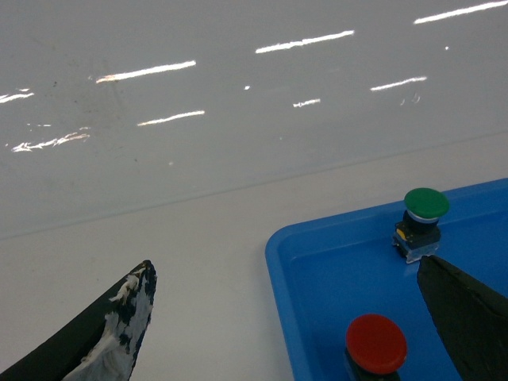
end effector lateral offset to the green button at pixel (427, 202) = 15 cm to the right
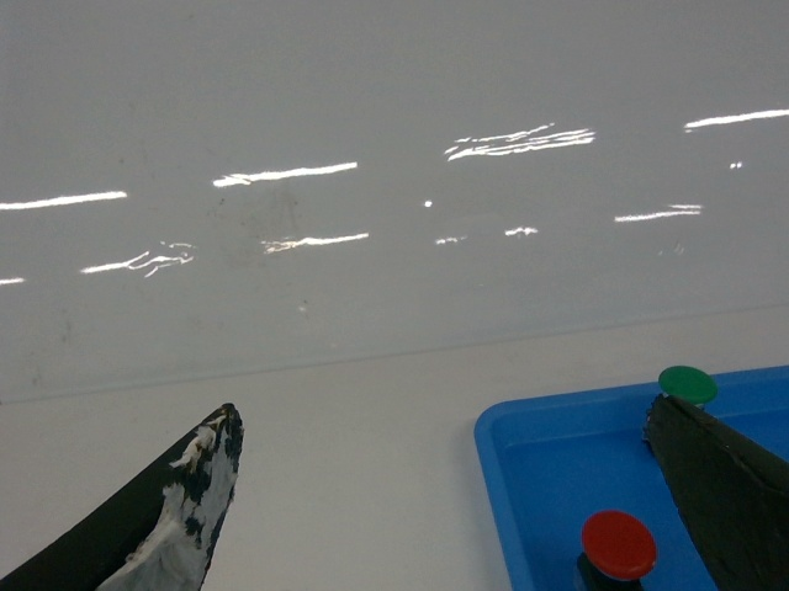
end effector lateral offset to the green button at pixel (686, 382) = 20 cm to the right
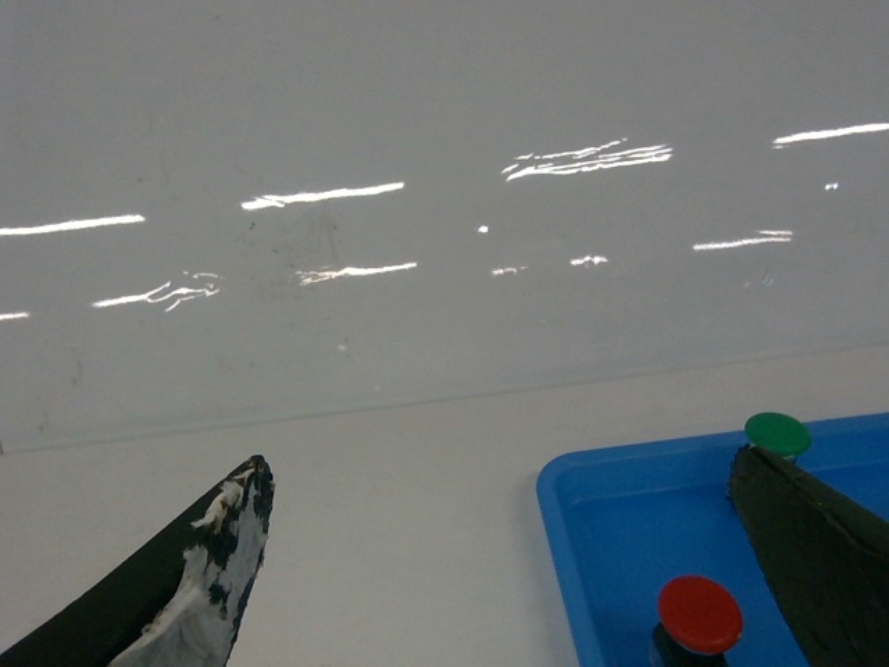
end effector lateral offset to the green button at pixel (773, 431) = 20 cm to the right
